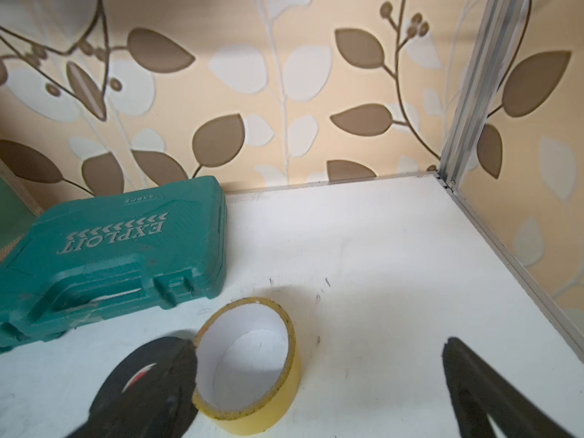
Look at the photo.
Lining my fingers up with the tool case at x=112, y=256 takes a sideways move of 24.0 cm to the left.
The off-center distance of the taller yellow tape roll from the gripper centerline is 6.8 cm to the left.
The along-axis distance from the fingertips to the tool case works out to 17.4 cm.
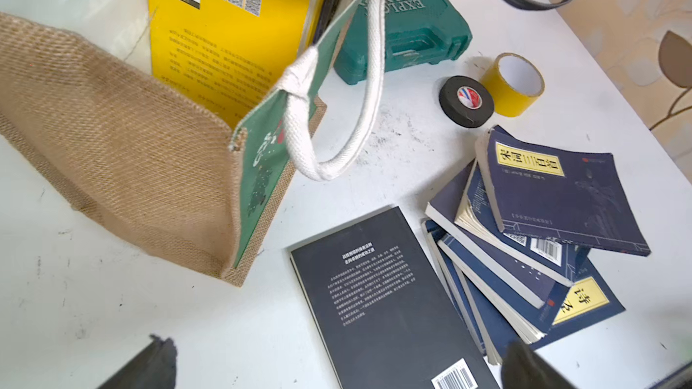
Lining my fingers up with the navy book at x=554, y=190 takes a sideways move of 26.0 cm to the right.
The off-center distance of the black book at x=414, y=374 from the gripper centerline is 7.5 cm to the right.
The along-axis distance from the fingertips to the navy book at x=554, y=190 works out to 28.2 cm.
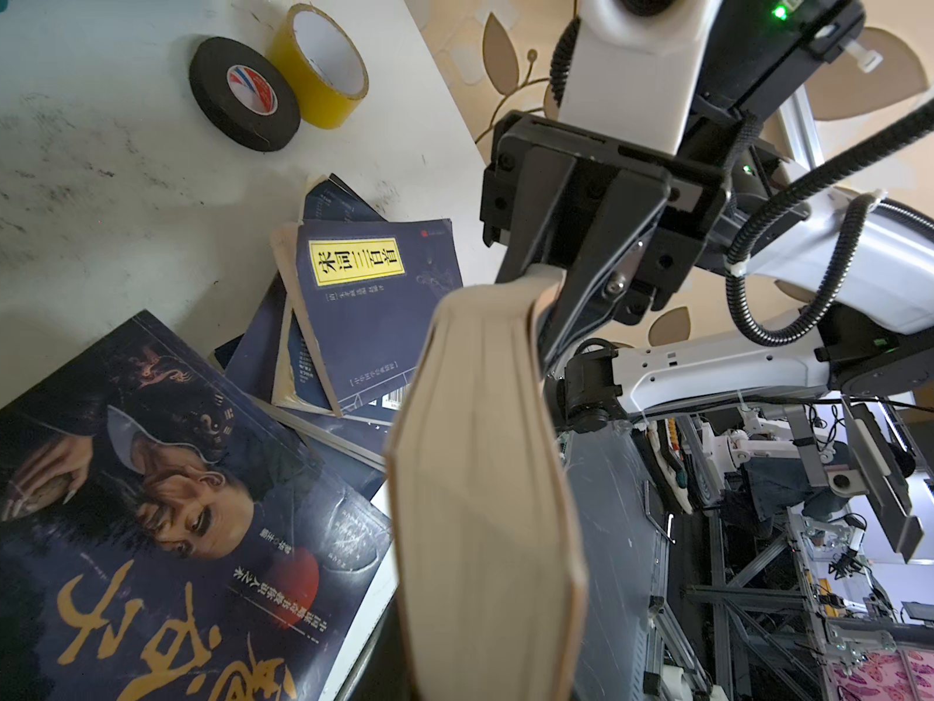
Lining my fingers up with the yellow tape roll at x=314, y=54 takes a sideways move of 14.4 cm to the left.
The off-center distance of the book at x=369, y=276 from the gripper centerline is 7.9 cm to the left.
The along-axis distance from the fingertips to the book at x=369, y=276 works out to 24.8 cm.
